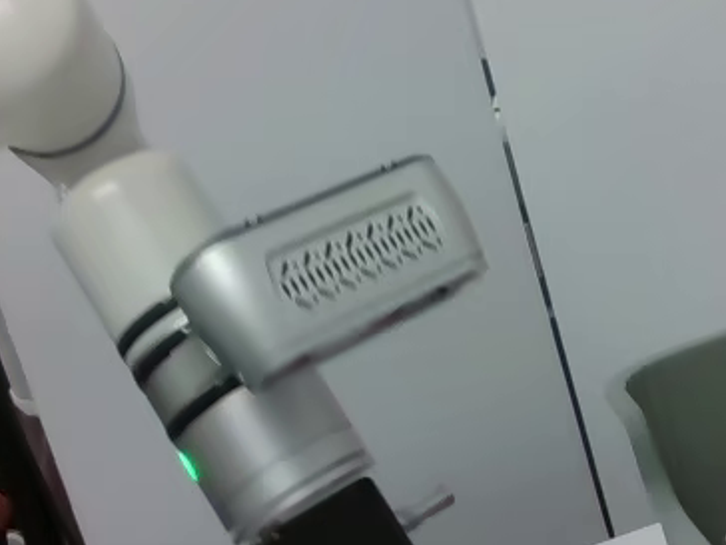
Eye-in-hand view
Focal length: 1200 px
Tell me the distance from the camera to the surface at [42, 124]. In cm, please. A rough figure will do. 47
Need the closer of the surface at [657, 28] and the surface at [18, 134] to the camera. surface at [18, 134]
Estimate the camera's range to the surface at [711, 66]. In cm, please. A rough figure will do. 86
How far does the surface at [637, 290] lie from the point of view of this shot, in cm? A rough figure will do. 90
what is distance between the surface at [561, 444] and the surface at [657, 28]
In cm, please. A rough figure will do. 32
Where along the depth axis is the surface at [126, 462], counting from the camera, in cm? A rough figure will do. 92
What's the depth to the surface at [561, 444], in cm? A rough figure will do. 94
